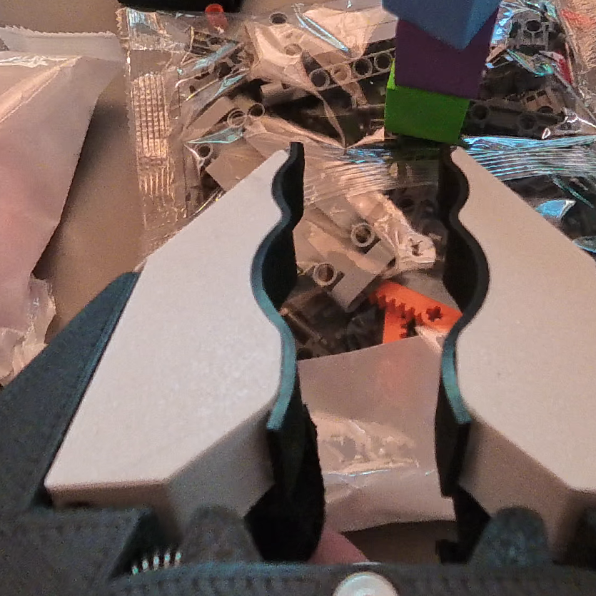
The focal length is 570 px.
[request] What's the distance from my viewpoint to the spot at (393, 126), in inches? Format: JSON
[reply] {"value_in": 6.9}
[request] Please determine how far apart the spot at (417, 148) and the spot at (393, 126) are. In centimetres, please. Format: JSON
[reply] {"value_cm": 1.1}
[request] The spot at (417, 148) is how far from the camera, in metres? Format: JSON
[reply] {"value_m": 0.176}
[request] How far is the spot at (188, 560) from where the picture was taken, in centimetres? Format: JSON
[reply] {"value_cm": 6.3}
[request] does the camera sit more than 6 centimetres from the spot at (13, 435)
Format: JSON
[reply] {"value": true}
